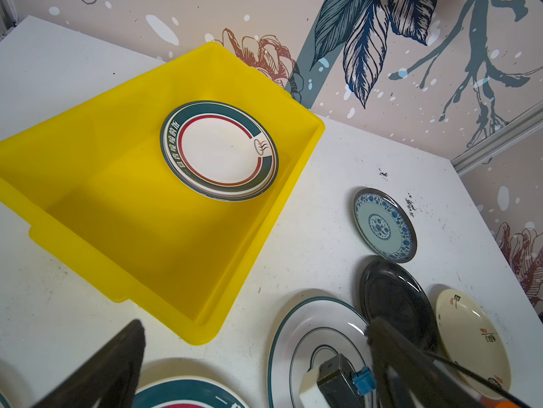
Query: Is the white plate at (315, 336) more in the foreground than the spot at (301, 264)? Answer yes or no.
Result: yes
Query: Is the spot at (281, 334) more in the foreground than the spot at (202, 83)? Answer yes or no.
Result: yes
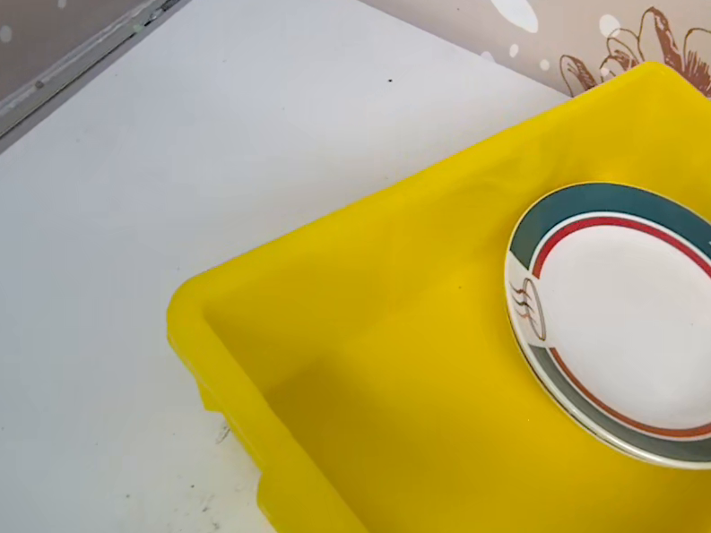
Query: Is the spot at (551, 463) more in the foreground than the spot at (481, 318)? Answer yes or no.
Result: yes
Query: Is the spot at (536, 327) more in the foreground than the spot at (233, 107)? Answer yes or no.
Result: yes
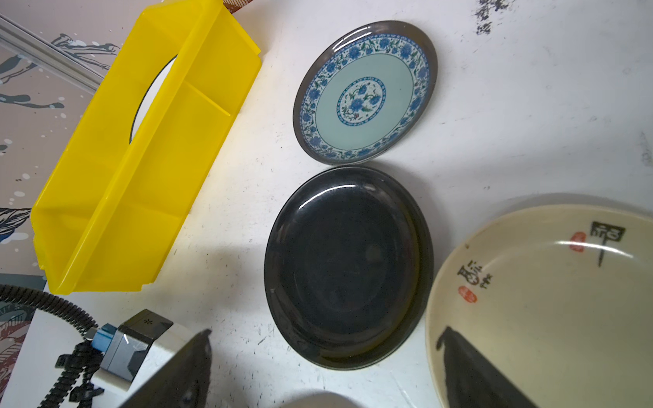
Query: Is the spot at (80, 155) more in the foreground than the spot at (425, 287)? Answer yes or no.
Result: no
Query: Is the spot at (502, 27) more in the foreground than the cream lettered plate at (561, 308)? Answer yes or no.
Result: no
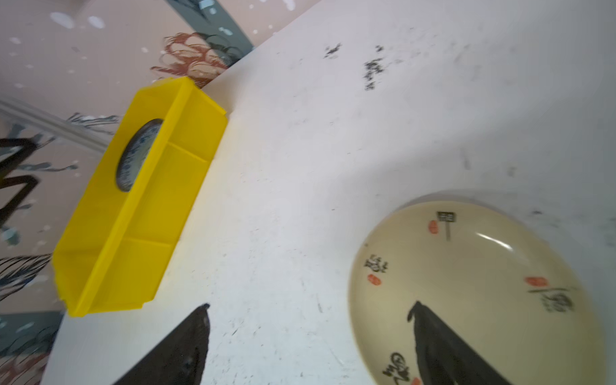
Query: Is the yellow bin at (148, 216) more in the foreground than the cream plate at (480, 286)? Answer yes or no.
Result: no
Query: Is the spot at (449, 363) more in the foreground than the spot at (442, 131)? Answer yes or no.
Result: yes
